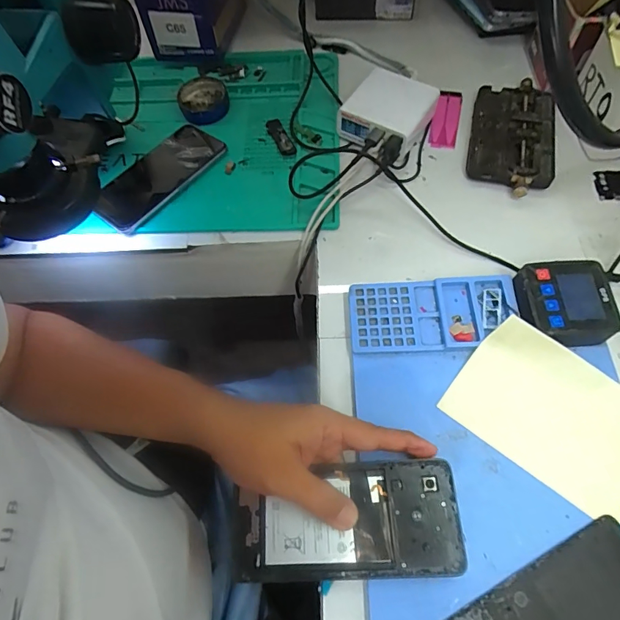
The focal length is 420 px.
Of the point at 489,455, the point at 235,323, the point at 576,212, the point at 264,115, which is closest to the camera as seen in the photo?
the point at 489,455

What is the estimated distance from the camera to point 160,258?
48.7 centimetres

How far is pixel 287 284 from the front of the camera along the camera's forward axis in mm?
522

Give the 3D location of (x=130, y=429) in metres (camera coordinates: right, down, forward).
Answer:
(-0.157, 0.105, 0.371)

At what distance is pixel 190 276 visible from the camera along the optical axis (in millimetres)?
516

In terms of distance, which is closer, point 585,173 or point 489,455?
point 489,455

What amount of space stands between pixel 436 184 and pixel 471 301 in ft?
0.511

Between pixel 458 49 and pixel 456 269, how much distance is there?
0.360m

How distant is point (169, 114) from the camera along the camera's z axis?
0.560 m

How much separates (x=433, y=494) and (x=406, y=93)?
415 mm

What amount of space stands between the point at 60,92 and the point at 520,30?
568mm

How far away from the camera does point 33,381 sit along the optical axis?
0.367 meters

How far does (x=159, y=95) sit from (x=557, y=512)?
64.9 centimetres

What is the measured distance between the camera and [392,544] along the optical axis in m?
0.296

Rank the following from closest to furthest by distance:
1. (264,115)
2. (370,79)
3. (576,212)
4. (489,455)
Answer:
(489,455)
(576,212)
(370,79)
(264,115)

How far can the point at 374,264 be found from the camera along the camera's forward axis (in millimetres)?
437

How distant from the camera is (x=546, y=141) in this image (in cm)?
46.3

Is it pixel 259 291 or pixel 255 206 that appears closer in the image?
pixel 255 206

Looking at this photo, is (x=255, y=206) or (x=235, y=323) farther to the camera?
(x=235, y=323)

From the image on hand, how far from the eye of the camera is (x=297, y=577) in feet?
0.963

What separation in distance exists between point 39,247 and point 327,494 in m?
0.408

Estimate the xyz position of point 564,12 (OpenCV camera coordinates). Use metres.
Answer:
(0.260, -0.304, 0.433)

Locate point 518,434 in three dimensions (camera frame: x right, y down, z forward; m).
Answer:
(0.180, 0.107, 0.365)
